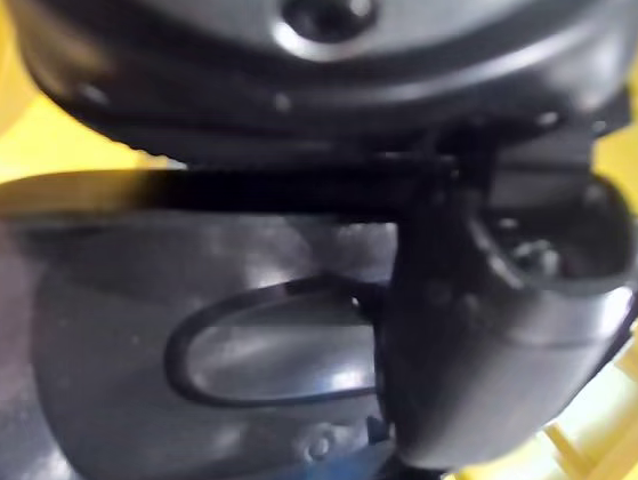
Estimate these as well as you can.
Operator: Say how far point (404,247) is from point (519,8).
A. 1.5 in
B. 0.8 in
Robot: A
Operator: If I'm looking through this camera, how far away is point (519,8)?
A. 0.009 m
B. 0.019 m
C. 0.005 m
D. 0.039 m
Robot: D
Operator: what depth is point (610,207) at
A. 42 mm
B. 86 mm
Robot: A
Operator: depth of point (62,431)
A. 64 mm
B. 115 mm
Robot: A
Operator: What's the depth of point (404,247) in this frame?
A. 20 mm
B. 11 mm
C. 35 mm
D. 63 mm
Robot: D
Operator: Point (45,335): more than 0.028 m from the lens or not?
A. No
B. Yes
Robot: B
